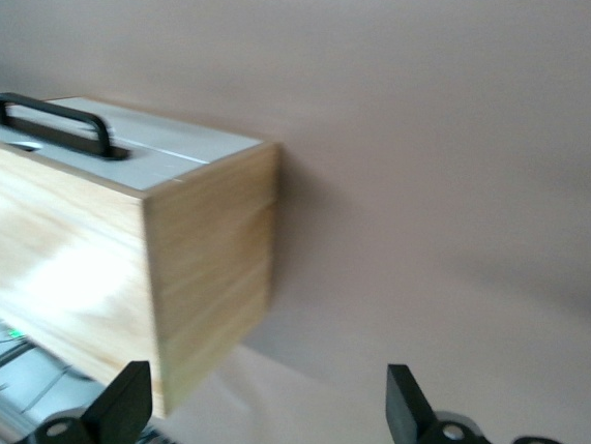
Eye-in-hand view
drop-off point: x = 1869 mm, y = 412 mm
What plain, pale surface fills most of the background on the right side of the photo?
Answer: Wall
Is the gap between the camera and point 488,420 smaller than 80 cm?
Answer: yep
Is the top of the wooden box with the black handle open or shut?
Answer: Shut
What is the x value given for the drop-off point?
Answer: 1869 mm
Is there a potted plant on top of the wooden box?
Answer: No, there is no potted plant on top of the wooden box.
